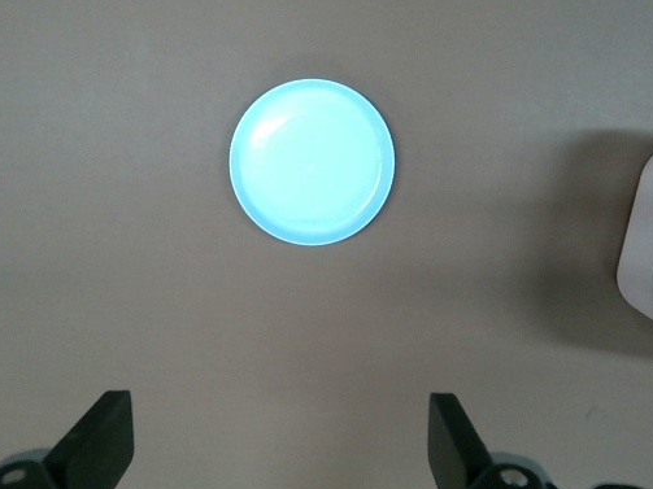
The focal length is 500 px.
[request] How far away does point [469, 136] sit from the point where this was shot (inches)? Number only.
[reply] 22.5
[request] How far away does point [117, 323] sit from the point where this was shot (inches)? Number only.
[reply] 24.5
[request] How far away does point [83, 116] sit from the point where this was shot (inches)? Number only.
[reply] 22.7
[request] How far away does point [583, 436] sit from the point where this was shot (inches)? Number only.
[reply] 24.9
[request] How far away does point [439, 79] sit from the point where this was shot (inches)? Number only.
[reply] 22.0
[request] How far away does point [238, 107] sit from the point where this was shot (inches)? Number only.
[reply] 22.4
